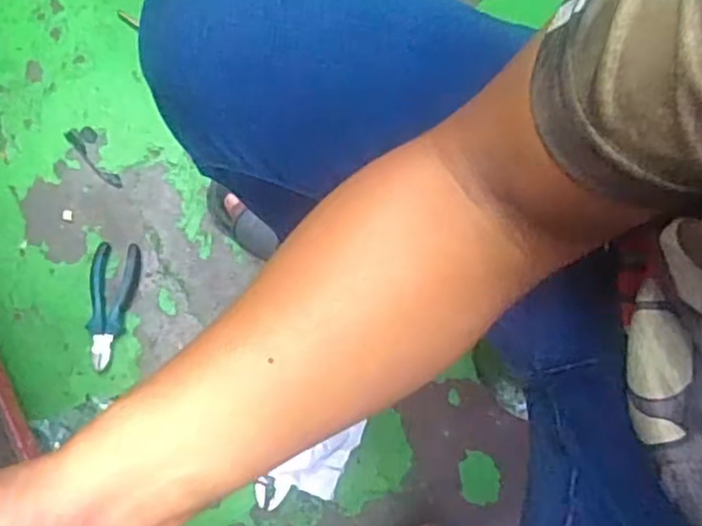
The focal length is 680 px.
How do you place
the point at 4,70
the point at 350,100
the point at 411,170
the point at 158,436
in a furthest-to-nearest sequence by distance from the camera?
the point at 4,70 → the point at 350,100 → the point at 411,170 → the point at 158,436

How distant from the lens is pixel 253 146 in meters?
0.418

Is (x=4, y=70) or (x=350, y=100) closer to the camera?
(x=350, y=100)

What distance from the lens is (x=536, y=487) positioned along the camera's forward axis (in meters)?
0.468

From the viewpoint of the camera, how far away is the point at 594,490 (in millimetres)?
422

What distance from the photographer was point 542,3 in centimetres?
95.4

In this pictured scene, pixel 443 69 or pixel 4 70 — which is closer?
pixel 443 69

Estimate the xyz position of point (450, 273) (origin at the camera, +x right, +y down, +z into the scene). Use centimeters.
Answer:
(4.5, 0.5, 32.2)

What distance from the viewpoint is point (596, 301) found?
0.430 meters

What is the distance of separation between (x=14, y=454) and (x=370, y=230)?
1.643ft

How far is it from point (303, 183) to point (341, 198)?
0.322 feet

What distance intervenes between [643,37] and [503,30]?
26.2cm

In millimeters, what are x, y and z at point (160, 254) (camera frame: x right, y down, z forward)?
(-239, -11, 824)

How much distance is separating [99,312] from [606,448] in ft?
1.905

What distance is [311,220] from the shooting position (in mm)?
340

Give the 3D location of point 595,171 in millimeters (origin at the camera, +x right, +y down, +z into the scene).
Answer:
(93, -35, 273)

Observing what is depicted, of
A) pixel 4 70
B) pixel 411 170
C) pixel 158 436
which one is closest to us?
pixel 158 436

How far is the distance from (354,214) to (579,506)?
0.770 ft

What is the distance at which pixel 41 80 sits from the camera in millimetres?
862

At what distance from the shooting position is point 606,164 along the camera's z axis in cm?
26.9

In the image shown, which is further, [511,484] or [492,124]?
[511,484]

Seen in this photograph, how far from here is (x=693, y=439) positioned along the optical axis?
0.337 m
